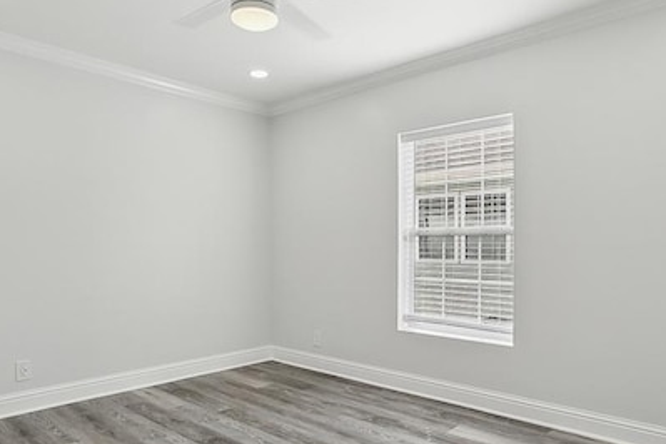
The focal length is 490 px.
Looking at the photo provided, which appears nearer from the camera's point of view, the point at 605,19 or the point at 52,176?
the point at 605,19

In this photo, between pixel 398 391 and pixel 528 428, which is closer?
pixel 528 428

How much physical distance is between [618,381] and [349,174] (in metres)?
2.62

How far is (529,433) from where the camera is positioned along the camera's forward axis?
3.05m

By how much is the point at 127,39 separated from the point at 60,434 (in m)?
2.68

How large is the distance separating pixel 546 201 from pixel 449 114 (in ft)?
3.35

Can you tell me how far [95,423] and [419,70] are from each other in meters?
3.52

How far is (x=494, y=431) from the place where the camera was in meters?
3.08

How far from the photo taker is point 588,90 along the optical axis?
316cm

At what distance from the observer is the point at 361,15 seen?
127 inches

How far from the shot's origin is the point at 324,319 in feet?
15.2

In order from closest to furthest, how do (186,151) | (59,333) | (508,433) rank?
(508,433), (59,333), (186,151)

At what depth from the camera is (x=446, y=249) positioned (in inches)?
156

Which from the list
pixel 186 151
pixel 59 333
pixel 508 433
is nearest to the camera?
pixel 508 433

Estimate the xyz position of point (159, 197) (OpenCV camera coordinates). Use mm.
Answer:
(-1517, -201, 4303)

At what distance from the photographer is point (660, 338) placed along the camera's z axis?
2.78m

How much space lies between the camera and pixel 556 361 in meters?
3.17

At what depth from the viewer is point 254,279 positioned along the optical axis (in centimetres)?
501

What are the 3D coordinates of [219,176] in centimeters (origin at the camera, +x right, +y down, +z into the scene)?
(-110, -43, 477)

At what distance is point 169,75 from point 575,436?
161 inches

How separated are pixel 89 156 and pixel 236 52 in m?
1.41

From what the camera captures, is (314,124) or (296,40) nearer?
(296,40)

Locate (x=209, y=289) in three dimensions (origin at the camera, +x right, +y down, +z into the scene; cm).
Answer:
(-117, 65, 462)
